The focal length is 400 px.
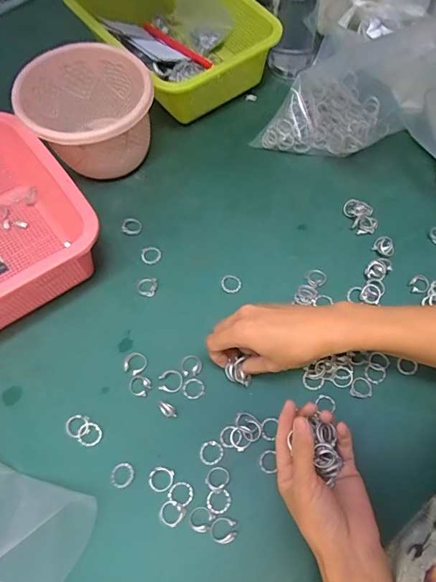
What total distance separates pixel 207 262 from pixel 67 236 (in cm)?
16.9

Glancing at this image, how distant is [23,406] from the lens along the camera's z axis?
0.417 m

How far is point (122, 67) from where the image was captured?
55.9 cm

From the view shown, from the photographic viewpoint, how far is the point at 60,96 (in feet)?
1.882

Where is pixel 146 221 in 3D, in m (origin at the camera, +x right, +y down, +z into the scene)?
(-0.082, -0.076, 0.521)

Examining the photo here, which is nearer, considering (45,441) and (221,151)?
(45,441)

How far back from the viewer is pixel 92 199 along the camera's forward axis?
54.9cm

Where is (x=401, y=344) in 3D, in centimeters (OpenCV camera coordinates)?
(15.3, 4.5, 31.1)

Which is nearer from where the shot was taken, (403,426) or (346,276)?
(403,426)

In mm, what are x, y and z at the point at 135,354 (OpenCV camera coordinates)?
(-83, 71, 427)

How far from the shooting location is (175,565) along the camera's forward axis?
12.57 inches

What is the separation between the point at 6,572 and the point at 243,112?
60.1 cm

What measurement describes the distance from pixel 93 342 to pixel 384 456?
12.72 inches

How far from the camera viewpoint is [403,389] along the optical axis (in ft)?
1.237

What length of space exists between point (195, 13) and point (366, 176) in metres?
0.388

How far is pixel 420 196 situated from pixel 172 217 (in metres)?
0.308

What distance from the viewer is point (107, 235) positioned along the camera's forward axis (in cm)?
51.7

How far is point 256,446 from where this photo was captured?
0.363m

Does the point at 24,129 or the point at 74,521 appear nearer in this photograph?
the point at 74,521

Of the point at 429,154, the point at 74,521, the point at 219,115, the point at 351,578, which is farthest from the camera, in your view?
the point at 219,115

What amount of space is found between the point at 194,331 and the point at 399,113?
39.4cm

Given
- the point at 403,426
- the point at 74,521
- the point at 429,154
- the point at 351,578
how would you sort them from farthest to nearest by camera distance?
1. the point at 429,154
2. the point at 403,426
3. the point at 74,521
4. the point at 351,578

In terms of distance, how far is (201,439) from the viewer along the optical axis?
37.6 cm
